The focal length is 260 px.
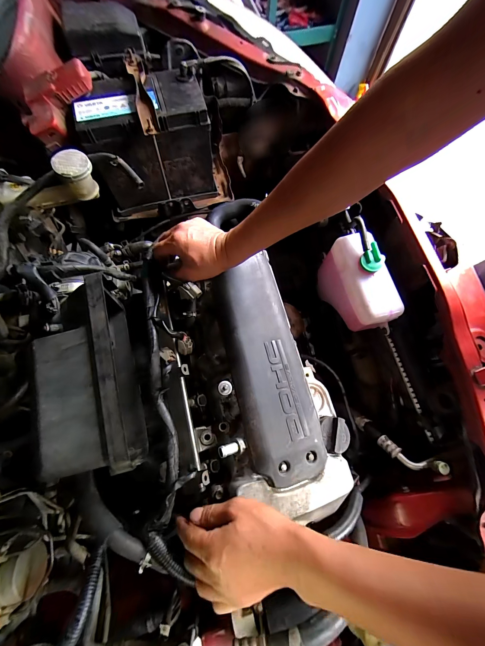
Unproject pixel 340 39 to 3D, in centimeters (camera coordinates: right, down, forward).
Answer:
(63.2, -183.5, 170.9)

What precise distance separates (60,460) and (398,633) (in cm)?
33.1

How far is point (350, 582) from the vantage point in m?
0.233

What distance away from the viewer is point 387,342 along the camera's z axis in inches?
20.85

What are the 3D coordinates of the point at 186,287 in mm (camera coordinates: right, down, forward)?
(-85, -54, 397)

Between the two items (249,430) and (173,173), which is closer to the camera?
(249,430)

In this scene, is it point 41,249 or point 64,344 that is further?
point 41,249

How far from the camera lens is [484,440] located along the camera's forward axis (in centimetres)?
39.3

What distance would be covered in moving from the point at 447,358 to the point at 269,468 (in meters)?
0.362

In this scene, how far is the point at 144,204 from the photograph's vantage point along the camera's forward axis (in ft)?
2.044

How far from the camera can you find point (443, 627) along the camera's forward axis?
7.88 inches

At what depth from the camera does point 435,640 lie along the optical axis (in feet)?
0.652

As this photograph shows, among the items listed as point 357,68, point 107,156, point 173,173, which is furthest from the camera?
point 357,68

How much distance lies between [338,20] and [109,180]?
2.121 meters

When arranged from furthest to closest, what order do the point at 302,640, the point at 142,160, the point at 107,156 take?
the point at 142,160
the point at 107,156
the point at 302,640

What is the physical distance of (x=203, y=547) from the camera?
277 millimetres

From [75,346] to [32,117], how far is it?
16.73 inches

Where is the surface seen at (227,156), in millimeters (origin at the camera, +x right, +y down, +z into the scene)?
(-42, -460, 730)

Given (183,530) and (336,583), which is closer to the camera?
(336,583)

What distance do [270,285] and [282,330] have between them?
8.0 centimetres

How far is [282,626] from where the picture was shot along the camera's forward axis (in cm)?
34.4

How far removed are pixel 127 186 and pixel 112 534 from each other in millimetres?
610

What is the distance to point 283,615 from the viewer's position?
0.352 metres
